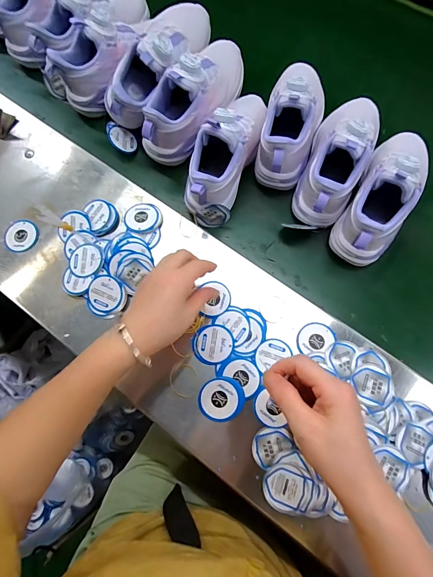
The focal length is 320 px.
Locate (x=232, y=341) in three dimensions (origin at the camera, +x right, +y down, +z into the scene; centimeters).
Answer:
(2.0, 6.7, 40.2)

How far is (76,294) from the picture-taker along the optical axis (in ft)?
1.409

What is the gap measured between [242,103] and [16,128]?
1.171ft

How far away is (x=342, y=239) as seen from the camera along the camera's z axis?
426 millimetres

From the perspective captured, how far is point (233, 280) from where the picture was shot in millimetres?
433

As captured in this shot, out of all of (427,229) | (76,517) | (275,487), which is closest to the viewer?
(275,487)

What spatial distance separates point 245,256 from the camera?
0.459m

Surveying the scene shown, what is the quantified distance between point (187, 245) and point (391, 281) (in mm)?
292

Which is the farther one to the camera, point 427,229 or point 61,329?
point 427,229

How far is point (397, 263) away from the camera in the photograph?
45.4 cm

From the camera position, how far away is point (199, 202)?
1.432ft

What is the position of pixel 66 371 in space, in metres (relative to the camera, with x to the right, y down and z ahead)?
(-0.148, 0.082, 0.314)

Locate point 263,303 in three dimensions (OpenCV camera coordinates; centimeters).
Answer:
(6.1, 2.0, 41.9)

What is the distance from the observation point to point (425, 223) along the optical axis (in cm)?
47.3

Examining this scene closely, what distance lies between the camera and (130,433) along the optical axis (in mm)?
775

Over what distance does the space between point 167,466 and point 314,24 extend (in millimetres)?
819

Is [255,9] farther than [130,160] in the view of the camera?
Yes

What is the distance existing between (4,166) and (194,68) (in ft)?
1.062

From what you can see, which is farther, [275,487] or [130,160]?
[130,160]

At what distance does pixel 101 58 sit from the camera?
47.0 centimetres

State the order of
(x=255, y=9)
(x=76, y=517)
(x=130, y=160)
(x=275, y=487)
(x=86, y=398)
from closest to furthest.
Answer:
(x=86, y=398)
(x=275, y=487)
(x=130, y=160)
(x=255, y=9)
(x=76, y=517)

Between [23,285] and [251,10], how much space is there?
651mm

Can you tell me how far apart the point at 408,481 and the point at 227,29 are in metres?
0.797
